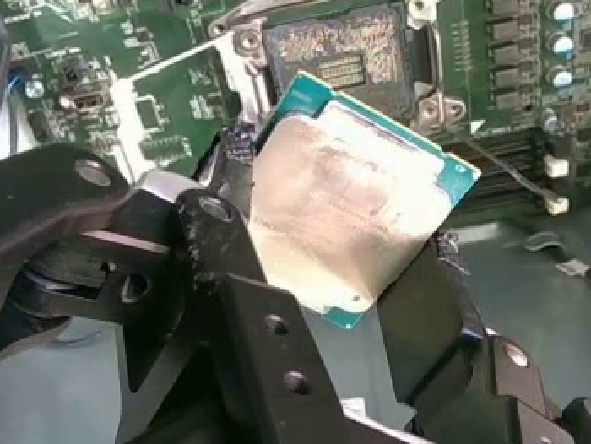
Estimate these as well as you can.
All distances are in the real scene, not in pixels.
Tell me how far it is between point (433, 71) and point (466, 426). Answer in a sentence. The real-world distance between point (433, 71) and point (466, 426) is approximately 21.2 centimetres.
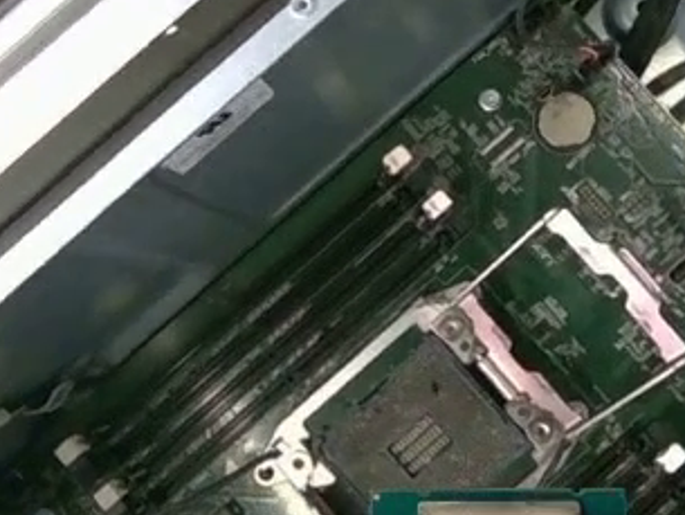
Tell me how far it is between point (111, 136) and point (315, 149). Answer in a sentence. The real-world distance between point (111, 136) and point (315, 149) is approximately 11.7 centimetres.
